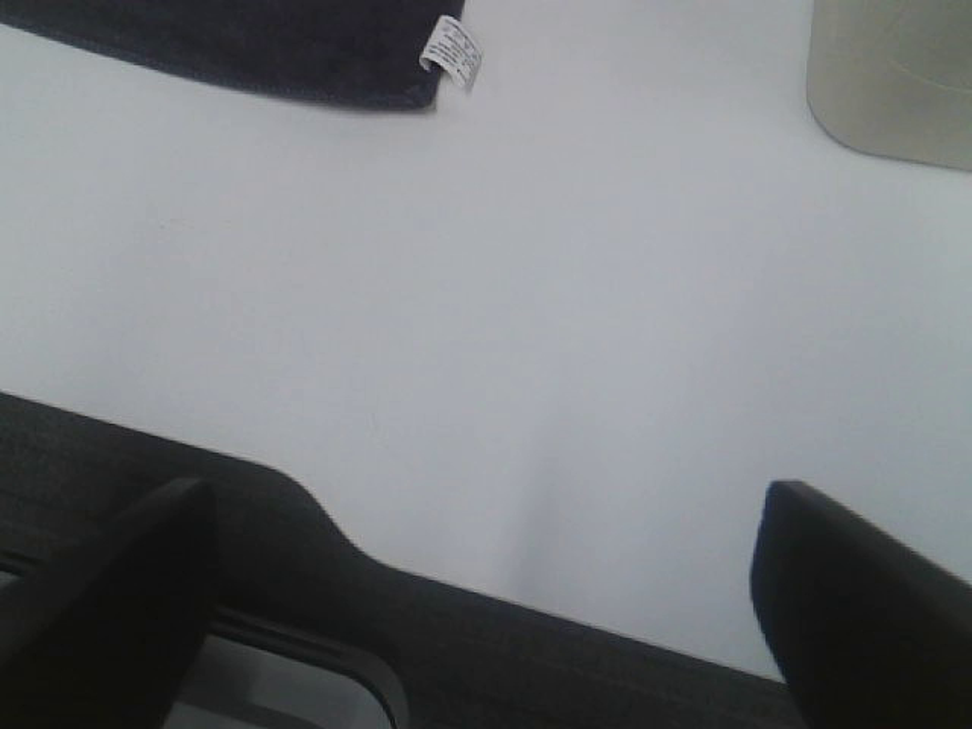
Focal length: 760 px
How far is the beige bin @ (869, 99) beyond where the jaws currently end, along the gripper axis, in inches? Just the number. 8
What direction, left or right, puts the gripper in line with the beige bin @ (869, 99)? right
